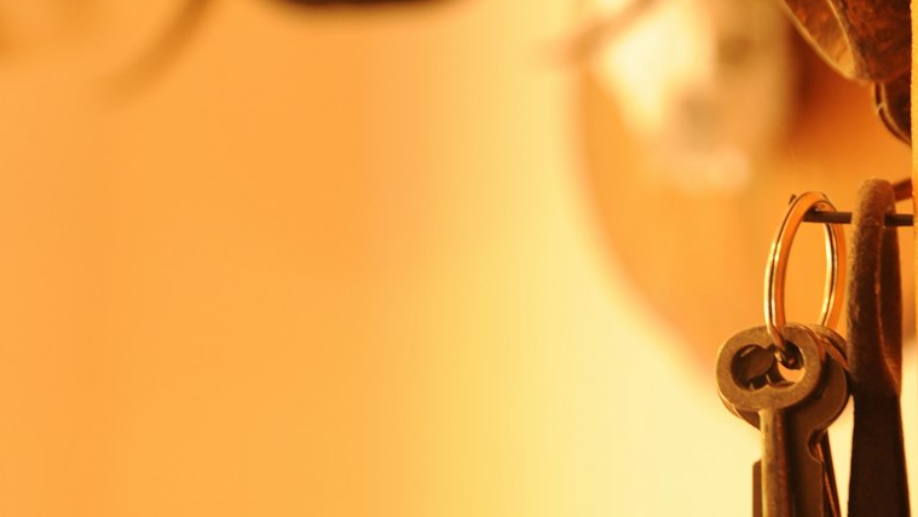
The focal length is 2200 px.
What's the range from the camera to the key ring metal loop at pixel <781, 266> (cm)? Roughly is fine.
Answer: Maybe 43 centimeters.
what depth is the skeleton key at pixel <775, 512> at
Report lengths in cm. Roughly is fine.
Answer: 41 centimeters.
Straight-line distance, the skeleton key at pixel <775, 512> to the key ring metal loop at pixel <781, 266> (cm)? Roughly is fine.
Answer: About 5 centimeters, straight-line.
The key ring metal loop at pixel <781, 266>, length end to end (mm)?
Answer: That's around 32 millimeters.
